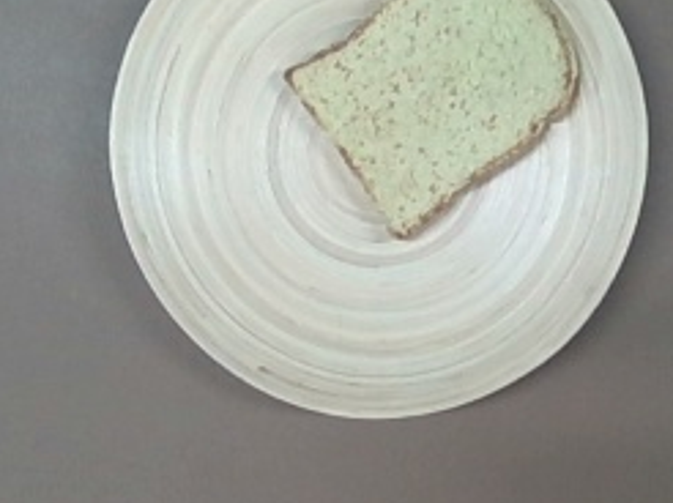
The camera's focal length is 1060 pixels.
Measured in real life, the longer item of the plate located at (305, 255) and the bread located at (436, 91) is the plate.
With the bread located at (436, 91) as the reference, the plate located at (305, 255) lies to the left in the picture.
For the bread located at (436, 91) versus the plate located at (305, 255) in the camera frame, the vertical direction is up.
